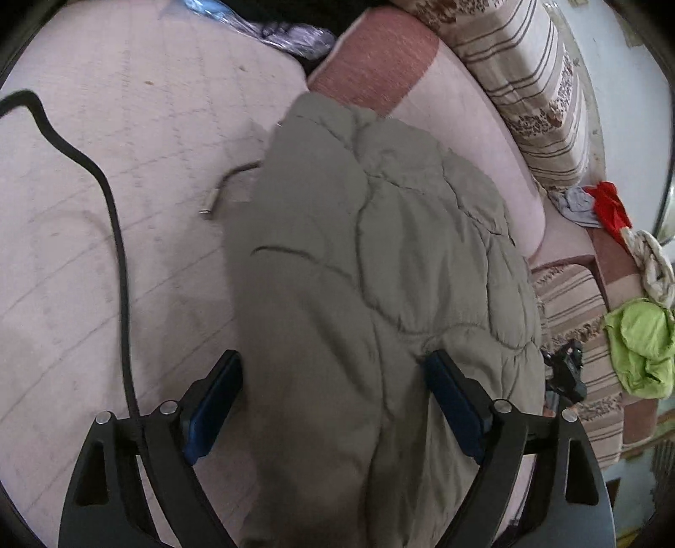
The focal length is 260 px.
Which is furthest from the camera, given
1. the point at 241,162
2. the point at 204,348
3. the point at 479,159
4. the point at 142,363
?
the point at 479,159

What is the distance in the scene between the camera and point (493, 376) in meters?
0.116

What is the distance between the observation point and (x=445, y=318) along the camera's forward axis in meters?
0.120

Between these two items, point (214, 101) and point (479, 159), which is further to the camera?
point (479, 159)

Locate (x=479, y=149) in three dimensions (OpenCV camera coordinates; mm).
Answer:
(241, -222, 347)

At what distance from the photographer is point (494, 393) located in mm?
115

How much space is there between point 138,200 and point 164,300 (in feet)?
0.183

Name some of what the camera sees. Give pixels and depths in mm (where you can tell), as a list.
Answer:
- grey-green quilted puffer jacket (380,261)
- black cable (117,236)
- pink pillow (464,139): 329 mm

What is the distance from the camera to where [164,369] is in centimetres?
9.0

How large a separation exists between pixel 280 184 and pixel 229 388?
93 millimetres

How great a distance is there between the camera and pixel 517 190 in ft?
1.423

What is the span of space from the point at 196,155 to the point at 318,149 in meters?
0.077

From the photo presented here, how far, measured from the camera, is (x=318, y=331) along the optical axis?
9.7 centimetres

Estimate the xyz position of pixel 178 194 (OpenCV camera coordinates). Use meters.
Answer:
(-0.087, -0.048, 0.118)

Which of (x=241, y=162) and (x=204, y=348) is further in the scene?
(x=241, y=162)

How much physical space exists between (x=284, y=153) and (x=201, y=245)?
2.52 inches

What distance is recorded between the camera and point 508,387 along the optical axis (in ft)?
0.400

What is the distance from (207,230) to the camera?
4.94 inches
